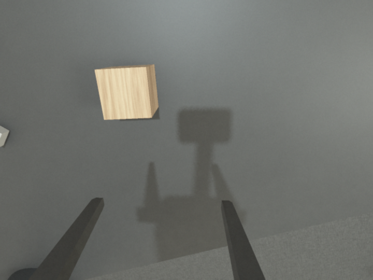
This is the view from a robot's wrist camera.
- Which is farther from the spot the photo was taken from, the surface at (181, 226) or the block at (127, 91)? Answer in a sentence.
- Checking the surface at (181, 226) against the block at (127, 91), the farther from the camera turns out to be the surface at (181, 226).
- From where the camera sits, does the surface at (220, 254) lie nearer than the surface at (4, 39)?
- no
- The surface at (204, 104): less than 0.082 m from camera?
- no
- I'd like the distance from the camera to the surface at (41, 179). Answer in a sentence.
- The distance between the lens and the surface at (41, 179) is 0.237 m.
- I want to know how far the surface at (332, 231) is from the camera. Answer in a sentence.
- The distance between the lens and the surface at (332, 231) is 1.286 m.
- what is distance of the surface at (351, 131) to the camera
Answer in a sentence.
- The distance between the lens and the surface at (351, 131) is 0.209 m.
